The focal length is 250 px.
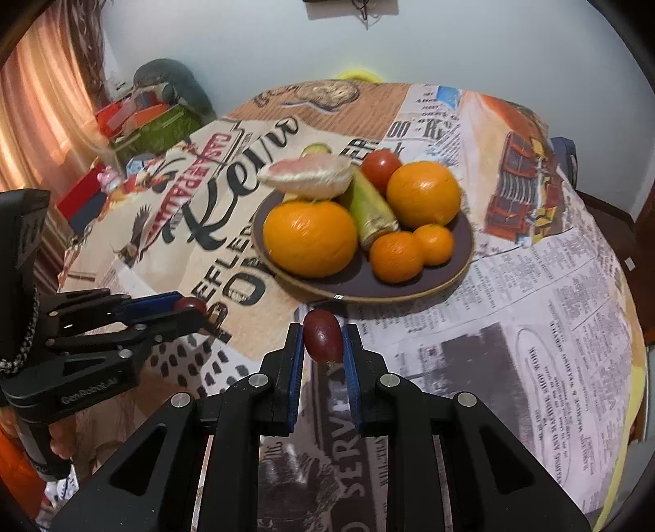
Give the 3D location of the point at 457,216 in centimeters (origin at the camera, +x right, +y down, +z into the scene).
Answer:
(12.9, -5.1, 20.8)

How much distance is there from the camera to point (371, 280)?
0.572 feet

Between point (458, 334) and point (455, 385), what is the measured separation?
0.04 meters

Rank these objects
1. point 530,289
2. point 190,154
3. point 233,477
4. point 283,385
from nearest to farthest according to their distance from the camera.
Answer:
point 233,477 → point 283,385 → point 530,289 → point 190,154

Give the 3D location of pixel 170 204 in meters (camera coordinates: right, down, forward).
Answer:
(-0.202, -0.090, 0.291)

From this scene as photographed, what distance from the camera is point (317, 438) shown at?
0.400 feet

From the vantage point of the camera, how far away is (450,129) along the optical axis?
303 mm

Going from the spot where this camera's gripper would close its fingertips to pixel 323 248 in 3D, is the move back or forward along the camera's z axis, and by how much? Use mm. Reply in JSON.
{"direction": "forward", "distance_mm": 23}

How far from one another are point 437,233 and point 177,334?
0.622 ft

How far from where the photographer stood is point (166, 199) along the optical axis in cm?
28.9

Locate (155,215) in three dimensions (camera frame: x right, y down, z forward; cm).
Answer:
(-21.8, -7.4, 27.8)

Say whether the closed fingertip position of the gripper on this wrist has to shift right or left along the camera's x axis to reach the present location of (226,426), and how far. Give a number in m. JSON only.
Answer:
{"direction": "left", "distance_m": 0.027}

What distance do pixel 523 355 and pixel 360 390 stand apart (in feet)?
0.47

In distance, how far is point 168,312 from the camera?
5.47 inches

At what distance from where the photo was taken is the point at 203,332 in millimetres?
180

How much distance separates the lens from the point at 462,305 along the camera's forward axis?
0.16 meters

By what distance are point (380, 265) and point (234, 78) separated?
4.872ft

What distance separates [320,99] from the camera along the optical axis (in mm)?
401

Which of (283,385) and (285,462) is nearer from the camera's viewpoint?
(283,385)

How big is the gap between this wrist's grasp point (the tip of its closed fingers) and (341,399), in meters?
0.04

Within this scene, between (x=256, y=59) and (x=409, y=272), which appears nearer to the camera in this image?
(x=409, y=272)

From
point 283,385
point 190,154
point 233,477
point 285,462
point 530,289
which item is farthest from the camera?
point 190,154

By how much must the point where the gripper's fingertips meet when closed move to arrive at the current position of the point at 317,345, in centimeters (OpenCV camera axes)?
(-0.3, -0.3, -1.7)

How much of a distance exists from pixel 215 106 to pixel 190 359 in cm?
160.2

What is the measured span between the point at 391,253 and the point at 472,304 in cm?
7.5

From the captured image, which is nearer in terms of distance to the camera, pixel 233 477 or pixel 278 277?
pixel 233 477

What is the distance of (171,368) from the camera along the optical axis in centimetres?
15.7
